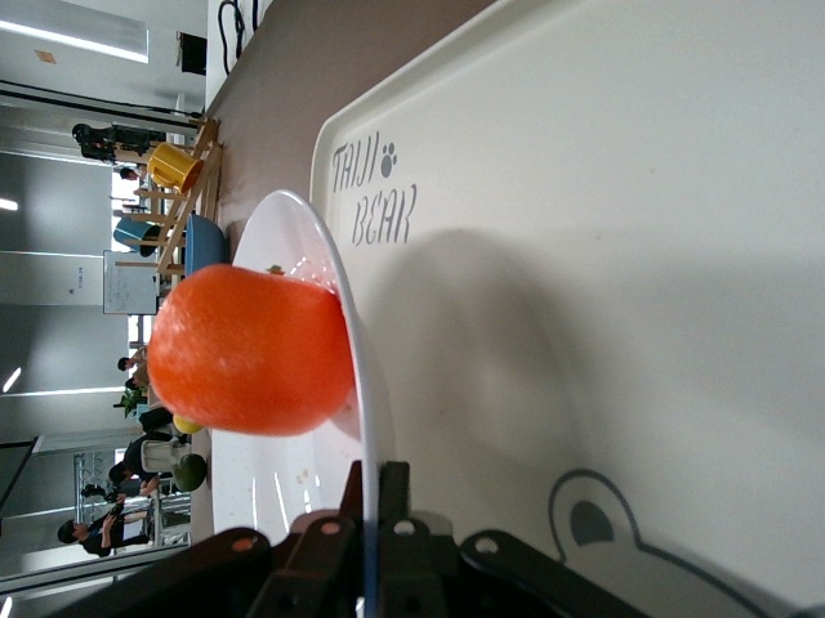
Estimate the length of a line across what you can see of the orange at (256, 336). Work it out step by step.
Actual size ≈ 6.1 cm
Opposite edges: (238, 430), (269, 274)
Size in pixels = √((269 − 238)² + (430 − 274)²) = 159 px
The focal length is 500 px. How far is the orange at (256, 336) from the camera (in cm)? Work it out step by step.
Depth = focal length × actual size ÷ size in pixels = 500 × 6.1 ÷ 159 = 19.2 cm
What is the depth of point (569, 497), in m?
0.156
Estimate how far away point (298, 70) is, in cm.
45.7
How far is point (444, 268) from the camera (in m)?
0.225
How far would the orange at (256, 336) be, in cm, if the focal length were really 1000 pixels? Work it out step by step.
Depth = focal length × actual size ÷ size in pixels = 1000 × 6.1 ÷ 159 = 38.4 cm
